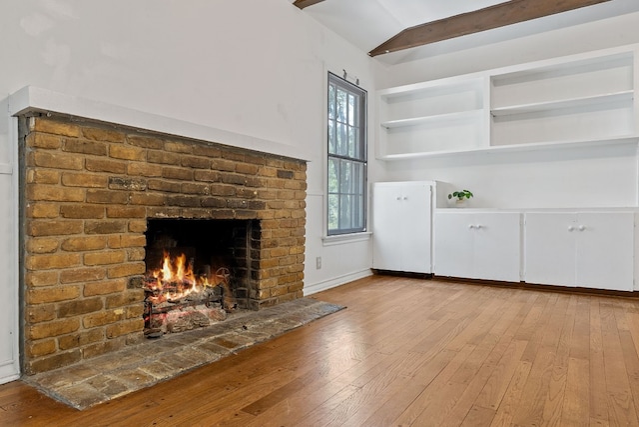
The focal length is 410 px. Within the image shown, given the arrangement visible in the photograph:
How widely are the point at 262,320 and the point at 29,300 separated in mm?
1360

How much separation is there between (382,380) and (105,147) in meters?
1.78

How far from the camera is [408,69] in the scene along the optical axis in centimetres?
520

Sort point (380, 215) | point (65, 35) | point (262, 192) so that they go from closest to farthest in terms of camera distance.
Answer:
point (65, 35), point (262, 192), point (380, 215)

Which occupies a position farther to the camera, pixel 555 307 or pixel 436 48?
pixel 436 48

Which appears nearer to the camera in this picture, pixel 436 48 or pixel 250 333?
pixel 250 333

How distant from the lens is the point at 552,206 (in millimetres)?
4348

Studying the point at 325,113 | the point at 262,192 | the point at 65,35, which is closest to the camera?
the point at 65,35

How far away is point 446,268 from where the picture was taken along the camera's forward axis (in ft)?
14.9

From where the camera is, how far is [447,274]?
4523 mm

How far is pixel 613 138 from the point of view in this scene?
379 cm

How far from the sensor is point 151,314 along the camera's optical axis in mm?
2525

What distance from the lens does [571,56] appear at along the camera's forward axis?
400 centimetres

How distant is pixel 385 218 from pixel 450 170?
39.0 inches

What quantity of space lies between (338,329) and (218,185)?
4.06 ft

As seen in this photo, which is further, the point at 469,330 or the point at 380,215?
the point at 380,215

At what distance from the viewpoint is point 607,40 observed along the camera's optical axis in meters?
4.10

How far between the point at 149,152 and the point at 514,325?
2.59 metres

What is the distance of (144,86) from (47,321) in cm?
137

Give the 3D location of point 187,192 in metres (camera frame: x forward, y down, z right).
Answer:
(2.51, -0.13, -0.81)

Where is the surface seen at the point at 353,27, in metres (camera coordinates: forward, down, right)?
(4.24, -1.93, 0.36)

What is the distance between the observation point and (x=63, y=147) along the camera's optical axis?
1.92m

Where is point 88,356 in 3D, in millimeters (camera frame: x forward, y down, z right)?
(2012, 703, -1139)
